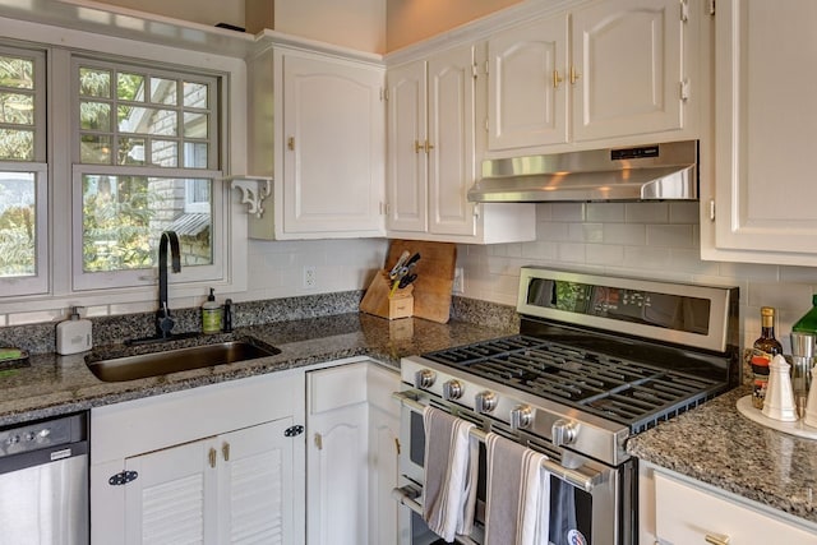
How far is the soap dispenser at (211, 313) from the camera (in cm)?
246.1
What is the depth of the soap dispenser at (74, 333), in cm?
210.0
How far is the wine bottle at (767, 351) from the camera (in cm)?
151.9
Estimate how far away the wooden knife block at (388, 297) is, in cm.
280.9
